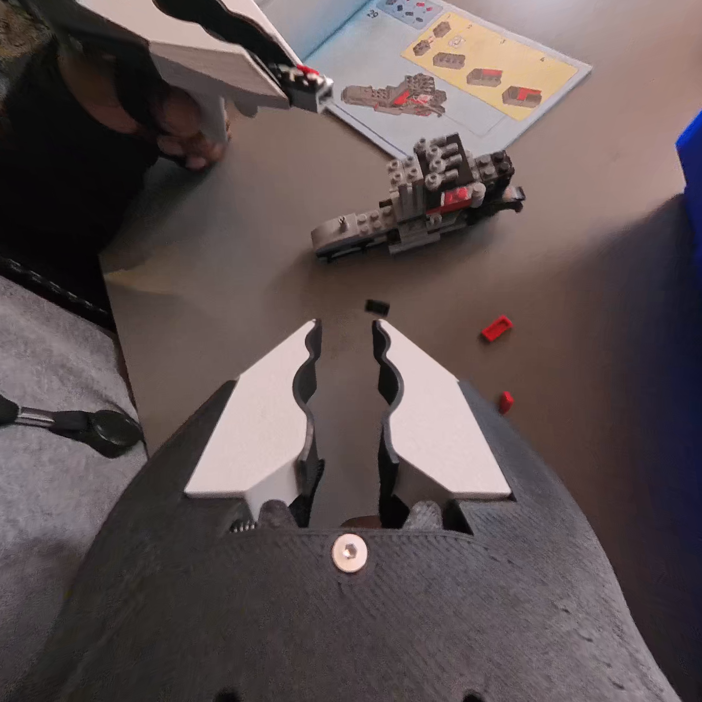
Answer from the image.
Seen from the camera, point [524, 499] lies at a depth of 6.4 centimeters.
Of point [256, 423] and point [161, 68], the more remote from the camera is point [161, 68].
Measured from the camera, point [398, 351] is 11.1 centimeters away.
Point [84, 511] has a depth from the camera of 15.8 centimeters.
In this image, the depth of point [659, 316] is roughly 15.3 centimeters.
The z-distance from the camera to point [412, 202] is 17.2 centimeters.
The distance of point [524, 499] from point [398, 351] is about 6.0 centimeters.
